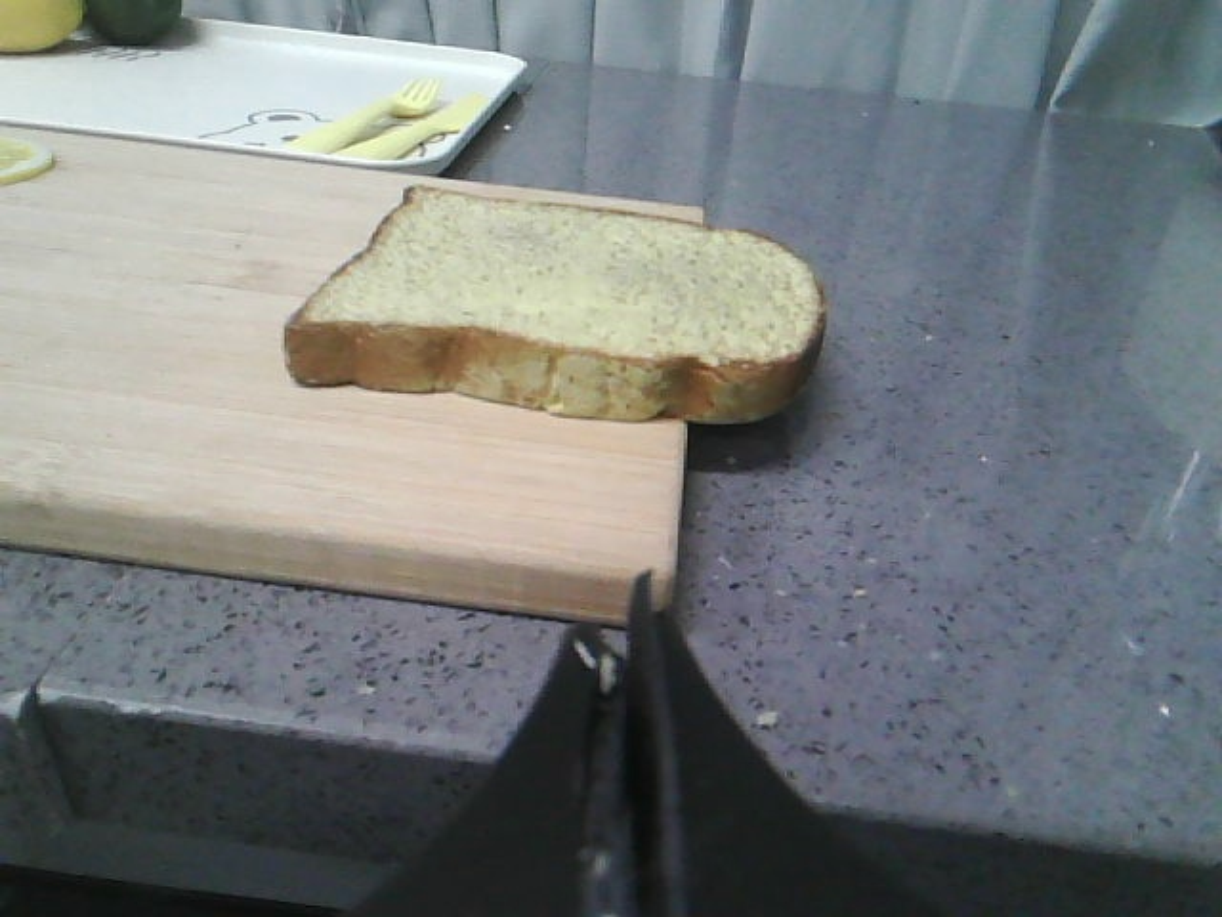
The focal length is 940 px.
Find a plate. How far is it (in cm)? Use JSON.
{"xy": [243, 86], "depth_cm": 56.7}
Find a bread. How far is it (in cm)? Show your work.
Pixel: (554, 306)
Edge pixels: (328, 281), (819, 339)
Span in pixels = sqrt((819 - 328)^2 + (339 - 281)^2) = 494 px
Actual span ≈ 14.0 cm
Depth = focal length * actual span / span in pixels = 940 * 14.0 / 494 = 26.6 cm
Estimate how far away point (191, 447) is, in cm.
22.5
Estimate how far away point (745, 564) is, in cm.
23.1
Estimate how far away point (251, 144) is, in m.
0.427
